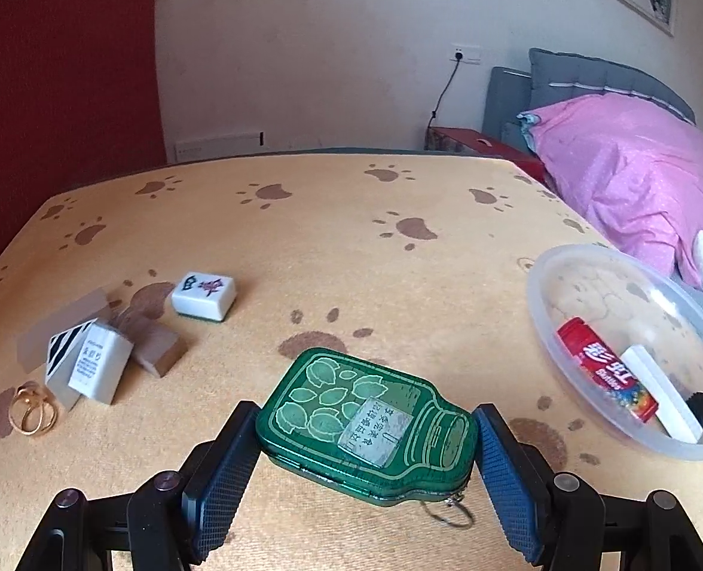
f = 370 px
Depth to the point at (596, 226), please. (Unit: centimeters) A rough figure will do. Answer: It's roughly 108 cm from the lens.
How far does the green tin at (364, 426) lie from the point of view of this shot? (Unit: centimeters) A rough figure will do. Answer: About 10 cm.
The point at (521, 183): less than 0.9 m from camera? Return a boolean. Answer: True
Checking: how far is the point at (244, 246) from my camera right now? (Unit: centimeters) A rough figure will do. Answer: I'd say 31 cm.
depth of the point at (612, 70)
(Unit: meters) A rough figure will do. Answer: 1.37 m.
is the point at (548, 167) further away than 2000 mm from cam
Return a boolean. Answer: False
